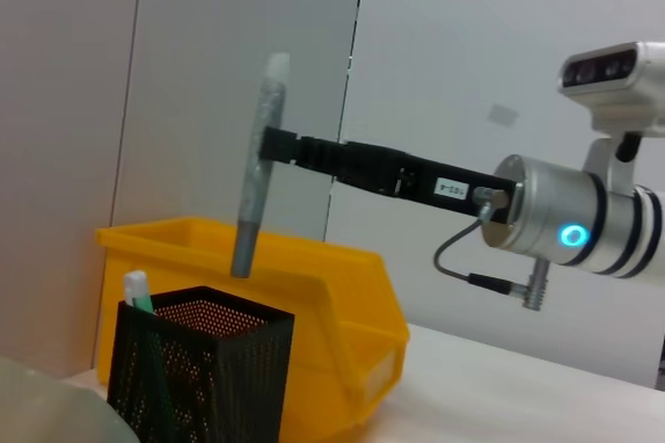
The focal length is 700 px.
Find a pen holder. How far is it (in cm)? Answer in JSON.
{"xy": [203, 370], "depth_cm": 35.2}
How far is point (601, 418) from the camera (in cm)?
62.1
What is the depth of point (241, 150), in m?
0.72
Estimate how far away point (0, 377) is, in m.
0.41
